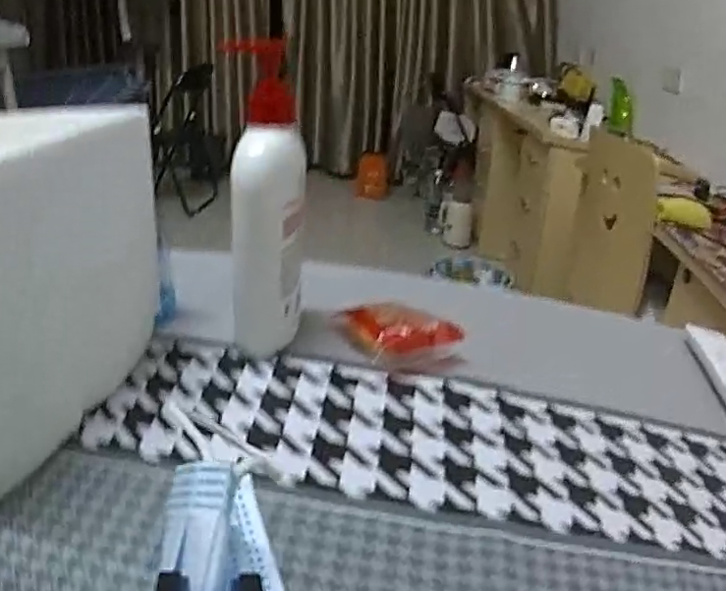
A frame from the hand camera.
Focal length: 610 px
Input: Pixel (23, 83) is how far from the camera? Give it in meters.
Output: Around 3.071 m.
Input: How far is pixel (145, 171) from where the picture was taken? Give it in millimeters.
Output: Around 319 mm.
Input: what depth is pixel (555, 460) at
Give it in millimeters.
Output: Around 329 mm.
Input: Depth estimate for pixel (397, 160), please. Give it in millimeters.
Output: Around 3570 mm.
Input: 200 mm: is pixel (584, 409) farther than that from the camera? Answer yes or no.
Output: Yes.
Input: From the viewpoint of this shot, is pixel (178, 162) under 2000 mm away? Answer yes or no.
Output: No.
